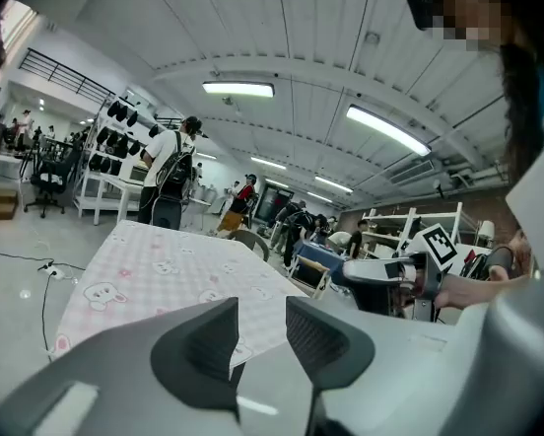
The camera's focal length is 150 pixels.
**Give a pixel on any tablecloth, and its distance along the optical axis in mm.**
(x=157, y=273), 330 millimetres

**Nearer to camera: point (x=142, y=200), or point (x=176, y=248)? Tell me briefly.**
Weighing point (x=142, y=200) against point (x=176, y=248) for camera distance, the nearer is point (x=176, y=248).

